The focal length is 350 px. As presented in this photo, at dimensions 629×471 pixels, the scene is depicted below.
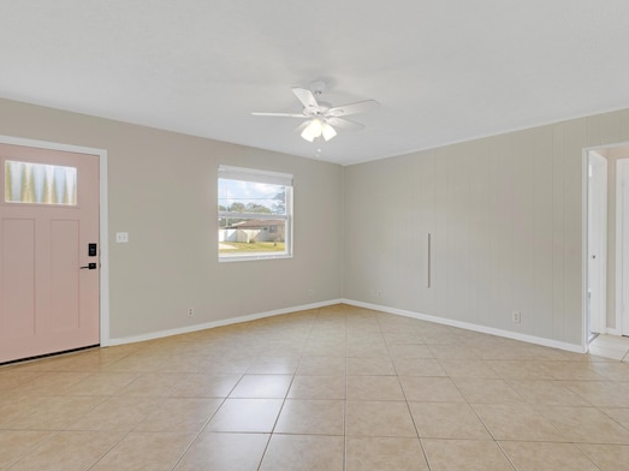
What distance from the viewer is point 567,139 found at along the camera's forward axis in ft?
11.8

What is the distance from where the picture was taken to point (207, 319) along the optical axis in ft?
15.1

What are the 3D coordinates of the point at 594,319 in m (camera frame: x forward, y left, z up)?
(4.31, -3.65, -1.09)

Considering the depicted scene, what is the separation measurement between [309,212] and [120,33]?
3814 mm

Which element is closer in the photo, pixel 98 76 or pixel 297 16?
pixel 297 16

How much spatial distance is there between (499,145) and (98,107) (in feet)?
14.6

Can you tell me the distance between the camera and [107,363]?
134 inches

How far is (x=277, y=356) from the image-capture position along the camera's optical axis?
3541mm

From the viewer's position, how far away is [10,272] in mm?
3371

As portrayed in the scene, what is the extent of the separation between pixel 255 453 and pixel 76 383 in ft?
6.24

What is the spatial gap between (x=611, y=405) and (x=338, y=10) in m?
3.25

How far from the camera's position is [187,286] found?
4450mm

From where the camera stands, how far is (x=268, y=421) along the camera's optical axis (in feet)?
7.58

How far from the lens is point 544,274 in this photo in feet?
12.4

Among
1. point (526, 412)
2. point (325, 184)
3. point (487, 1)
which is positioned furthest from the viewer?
point (325, 184)

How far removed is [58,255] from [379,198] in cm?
422

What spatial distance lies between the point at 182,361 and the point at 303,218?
2.92 metres

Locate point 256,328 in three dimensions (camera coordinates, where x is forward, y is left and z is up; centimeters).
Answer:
(457, 75, -122)

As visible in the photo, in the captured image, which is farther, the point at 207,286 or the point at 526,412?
the point at 207,286

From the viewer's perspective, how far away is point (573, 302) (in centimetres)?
354

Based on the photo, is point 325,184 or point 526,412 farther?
point 325,184

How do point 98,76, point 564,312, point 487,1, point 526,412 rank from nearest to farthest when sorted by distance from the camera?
point 487,1 → point 526,412 → point 98,76 → point 564,312

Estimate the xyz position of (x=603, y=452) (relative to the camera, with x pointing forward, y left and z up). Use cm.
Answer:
(188, -164, -123)
